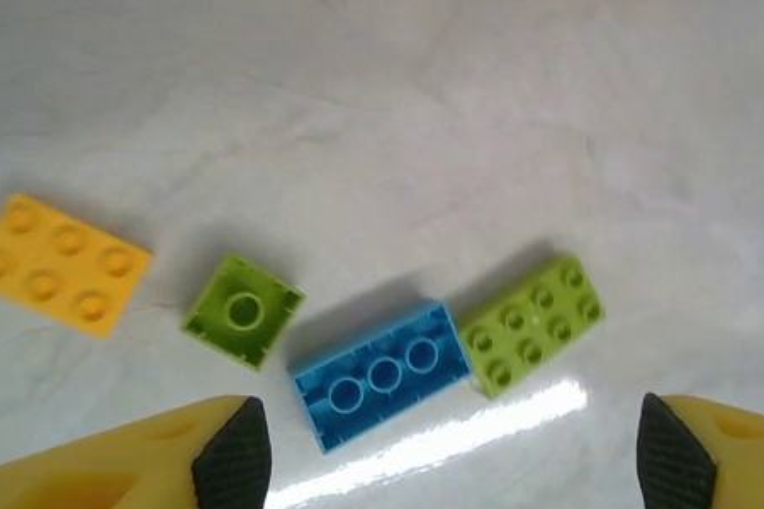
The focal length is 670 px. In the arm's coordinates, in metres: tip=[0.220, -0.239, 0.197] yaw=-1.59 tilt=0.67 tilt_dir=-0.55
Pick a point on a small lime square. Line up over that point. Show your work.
Small lime square: at (243, 311)
Going straight down, the gripper lands at: (287, 322)
Gap right in the image ≈ -0.015 m
Gap up in the image ≈ 0.004 m
Image right, in the arm's axes = (cos(yaw), sin(yaw)) = (cos(-1.59), sin(-1.59)) = (-0.019, -1.000)
Image up, in the arm's axes = (-sin(yaw), cos(yaw)) = (1.000, -0.019)
Move = gap right × image right + gap up × image up = -0.015 × (-0.019, -1.000) + 0.004 × (1.000, -0.019) = (0.004, 0.015) m
Target = tip + move = (0.220, -0.239) + (0.004, 0.015) = (0.224, -0.224) m
Length of the move = √(0.004² + 0.015²) = 0.016 m
Lined up before moving (within 0.02 m)? 0.016 < 0.02, so yes
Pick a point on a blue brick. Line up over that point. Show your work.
Blue brick: at (381, 374)
Going straight down, the gripper lands at: (287, 322)
Gap right in the image ≈ 0.036 m
Gap up in the image ≈ -0.022 m
Image right, in the arm's axes = (cos(yaw), sin(yaw)) = (cos(-1.59), sin(-1.59)) = (-0.019, -1.000)
Image up, in the arm's axes = (-sin(yaw), cos(yaw)) = (1.000, -0.019)
Move = gap right × image right + gap up × image up = 0.036 × (-0.019, -1.000) + (-0.022) × (1.000, -0.019) = (-0.023, -0.036) m
Target = tip + move = (0.220, -0.239) + (-0.023, -0.036) = (0.197, -0.275) m
Length of the move = √((-0.023)² + (-0.036)²) = 0.043 m
Lined up before moving (within 0.02 m)? 0.043 ≥ 0.02, so no
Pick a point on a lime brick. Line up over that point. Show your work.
Lime brick: at (532, 323)
Going straight down, the gripper lands at: (287, 322)
Gap right in the image ≈ 0.099 m
Gap up in the image ≈ -0.005 m
Image right, in the arm's axes = (cos(yaw), sin(yaw)) = (cos(-1.59), sin(-1.59)) = (-0.019, -1.000)
Image up, in the arm's axes = (-sin(yaw), cos(yaw)) = (1.000, -0.019)
Move = gap right × image right + gap up × image up = 0.099 × (-0.019, -1.000) + (-0.005) × (1.000, -0.019) = (-0.007, -0.099) m
Target = tip + move = (0.220, -0.239) + (-0.007, -0.099) = (0.213, -0.338) m
Length of the move = √((-0.007)² + (-0.099)²) = 0.099 m
Lined up before moving (within 0.02 m)? 0.099 ≥ 0.02, so no
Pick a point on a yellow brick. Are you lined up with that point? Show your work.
Yellow brick: at (56, 262)
Going straight down, the gripper lands at: (287, 322)
Gap right in the image ≈ -0.075 m
Gap up in the image ≈ 0.022 m
Image right, in the arm's axes = (cos(yaw), sin(yaw)) = (cos(-1.59), sin(-1.59)) = (-0.019, -1.000)
Image up, in the arm's axes = (-sin(yaw), cos(yaw)) = (1.000, -0.019)
Move = gap right × image right + gap up × image up = -0.075 × (-0.019, -1.000) + 0.022 × (1.000, -0.019) = (0.023, 0.075) m
Target = tip + move = (0.220, -0.239) + (0.023, 0.075) = (0.243, -0.164) m
Length of the move = √(0.023² + 0.075²) = 0.078 m
Lined up (within 0.02 m)? 0.078 ≥ 0.02, so no
